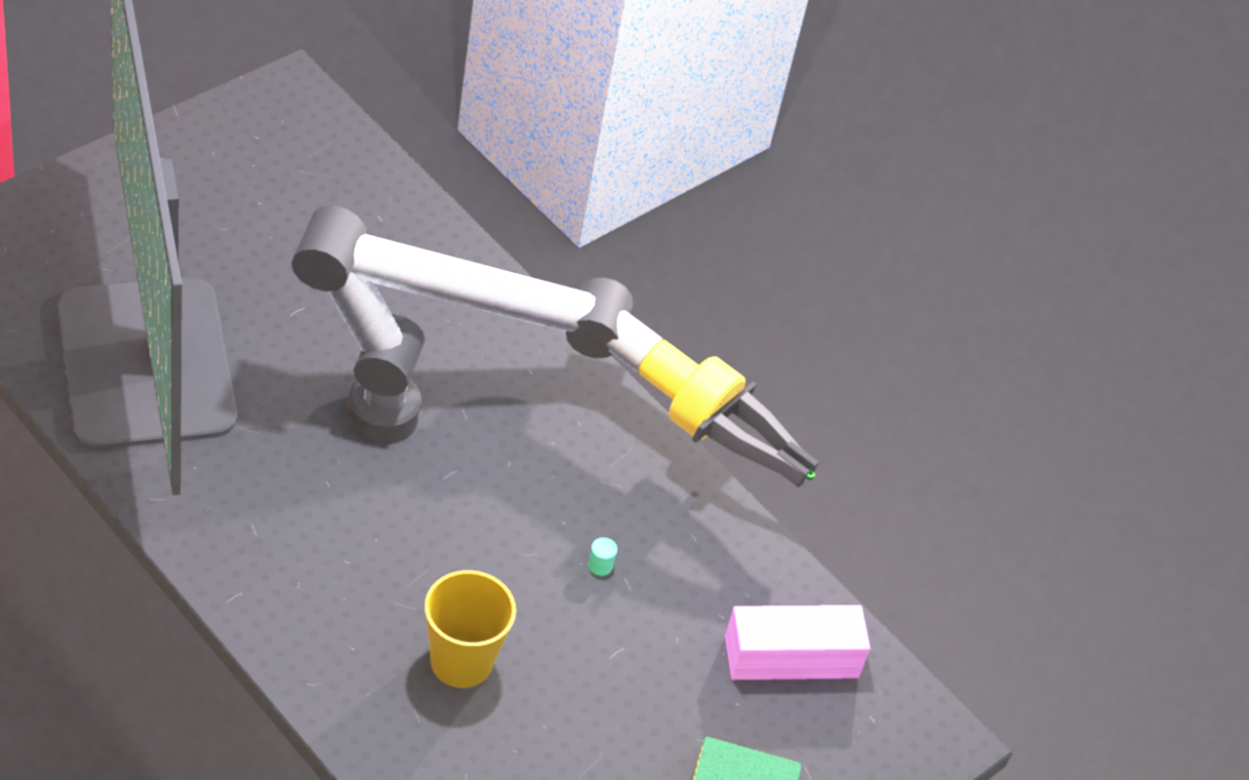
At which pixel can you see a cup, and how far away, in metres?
(467, 626), 2.465 metres

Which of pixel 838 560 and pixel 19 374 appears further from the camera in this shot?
pixel 838 560

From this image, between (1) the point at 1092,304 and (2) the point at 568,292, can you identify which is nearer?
(2) the point at 568,292

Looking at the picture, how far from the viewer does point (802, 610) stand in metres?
2.491

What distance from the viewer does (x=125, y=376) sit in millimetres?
2618

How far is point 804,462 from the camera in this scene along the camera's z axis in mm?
2559

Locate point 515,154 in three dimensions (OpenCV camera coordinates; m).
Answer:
(-0.164, -0.355, 3.723)

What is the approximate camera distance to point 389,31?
155.55 inches

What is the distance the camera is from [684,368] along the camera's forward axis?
2.579 meters

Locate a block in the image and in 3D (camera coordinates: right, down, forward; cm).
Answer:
(796, 643), at (17.2, 25.3, 246.5)

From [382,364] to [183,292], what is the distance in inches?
11.89

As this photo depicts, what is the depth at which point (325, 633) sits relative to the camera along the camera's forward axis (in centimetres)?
246.0

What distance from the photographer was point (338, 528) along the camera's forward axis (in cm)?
254.3

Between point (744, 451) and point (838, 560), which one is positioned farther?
point (838, 560)

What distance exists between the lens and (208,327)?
2678mm

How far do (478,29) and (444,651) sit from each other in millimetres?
1486

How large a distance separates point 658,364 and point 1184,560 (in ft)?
3.964

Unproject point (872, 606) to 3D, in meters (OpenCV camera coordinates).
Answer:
(0.338, 0.295, 3.358)

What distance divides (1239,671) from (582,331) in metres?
1.260
